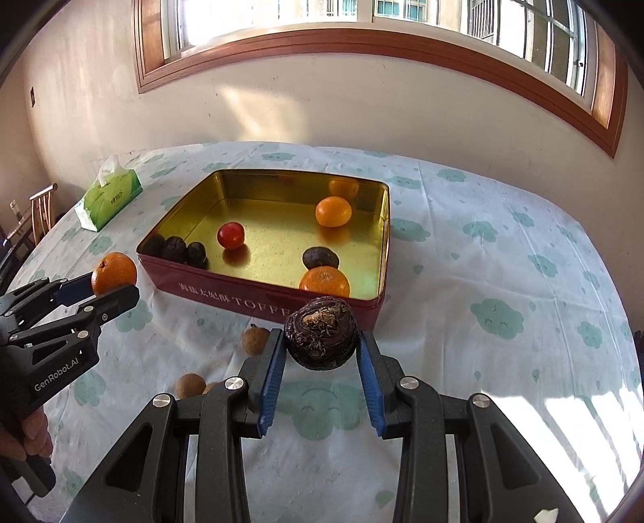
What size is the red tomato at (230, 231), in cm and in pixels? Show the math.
True size ≈ 3.1 cm
Edge pixels: (230, 221), (230, 250)
Size in the image = 250 - 221 = 29 px
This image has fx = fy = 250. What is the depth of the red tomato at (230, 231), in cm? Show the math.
Distance from the camera = focal length · true size / size in the image = 250 · 3.1 / 29 = 26.7 cm
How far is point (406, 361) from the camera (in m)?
0.18
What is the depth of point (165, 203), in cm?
34.5
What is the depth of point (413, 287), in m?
0.23
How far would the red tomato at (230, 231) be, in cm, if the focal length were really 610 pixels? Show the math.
Distance from the camera = focal length · true size / size in the image = 610 · 3.1 / 29 = 65.2 cm
